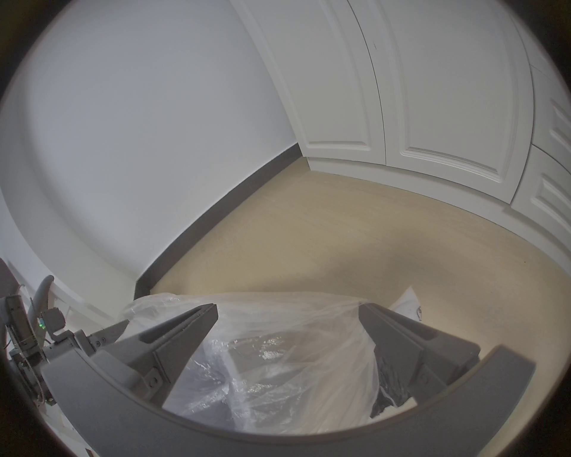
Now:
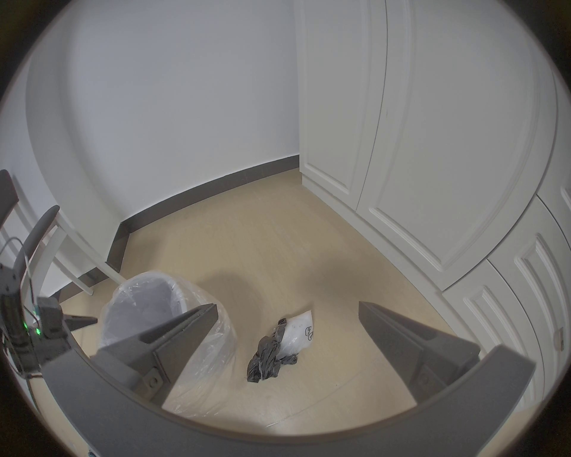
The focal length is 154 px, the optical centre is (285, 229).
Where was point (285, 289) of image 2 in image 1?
[356, 280]
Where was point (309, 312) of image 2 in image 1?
[410, 292]
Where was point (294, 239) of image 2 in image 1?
[335, 222]
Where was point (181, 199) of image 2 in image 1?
[192, 233]
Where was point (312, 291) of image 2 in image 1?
[387, 268]
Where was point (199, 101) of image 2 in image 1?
[175, 123]
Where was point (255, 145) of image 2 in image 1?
[248, 150]
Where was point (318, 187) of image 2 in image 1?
[331, 162]
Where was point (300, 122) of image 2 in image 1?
[285, 104]
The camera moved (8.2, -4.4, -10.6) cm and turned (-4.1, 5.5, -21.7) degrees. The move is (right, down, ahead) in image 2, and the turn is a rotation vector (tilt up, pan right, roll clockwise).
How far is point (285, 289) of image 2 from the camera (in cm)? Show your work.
In image 1: (356, 280)
Lens distortion: too large to triangulate
Estimated depth ≈ 46.0 cm
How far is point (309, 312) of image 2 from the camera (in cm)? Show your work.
In image 1: (410, 292)
Lens distortion: too large to triangulate
Estimated depth ≈ 33.2 cm
